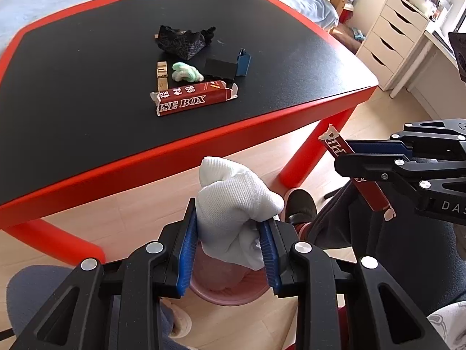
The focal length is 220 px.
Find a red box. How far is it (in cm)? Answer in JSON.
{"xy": [189, 97], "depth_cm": 22.2}
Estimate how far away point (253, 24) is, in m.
0.379
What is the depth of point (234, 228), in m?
0.098
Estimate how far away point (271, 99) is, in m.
0.260
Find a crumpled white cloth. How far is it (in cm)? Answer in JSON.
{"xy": [233, 207], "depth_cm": 9.2}
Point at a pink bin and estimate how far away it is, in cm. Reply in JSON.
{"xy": [226, 289], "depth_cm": 48.7}
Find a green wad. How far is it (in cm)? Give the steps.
Location: (186, 72)
Edges: (173, 71), (201, 74)
Span in pixels = √((201 − 173)² + (74 − 71)²) = 28 px
Physical span ≈ 3.3 cm
Depth = focal length × physical span ÷ span in pixels = 220 × 3.3 ÷ 28 = 25.9 cm
